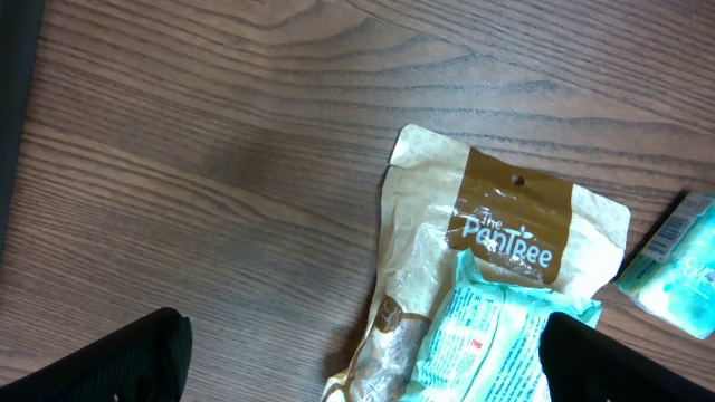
So how far away from us is the snack bag at (492,275) in this picture? No need to be exact. 8 inches
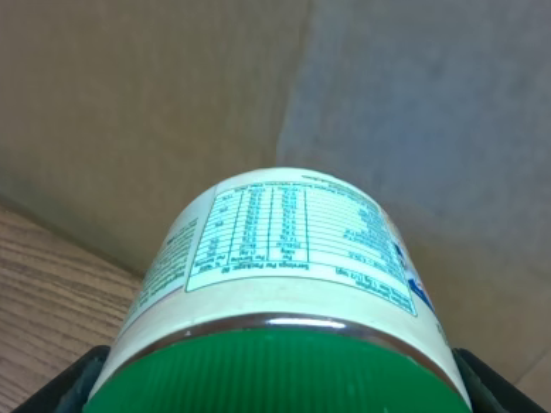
So how far away from us is the cardboard wall at (526,122) in this picture? No need to be exact. 6 inches
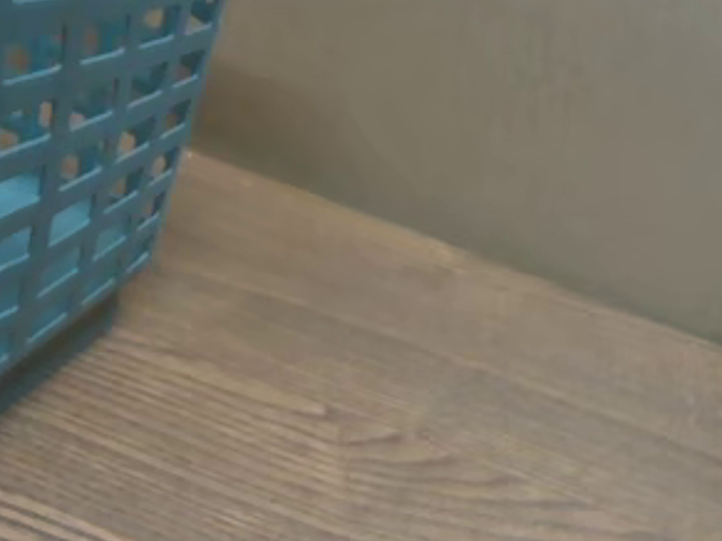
So how far away from us is the point at (504,338) in this picture? No need to be exact. 20 inches
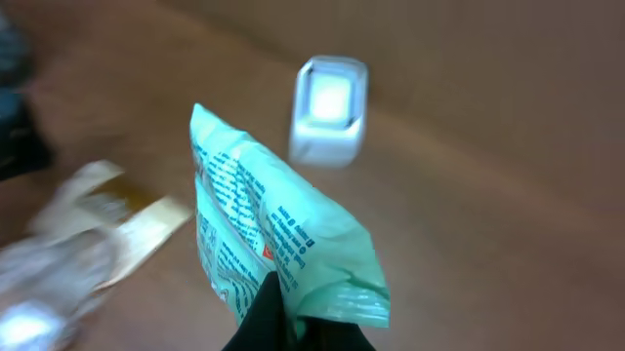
So how far away from us is the scanner at (331,108) in this picture? No need to be exact. 17 inches
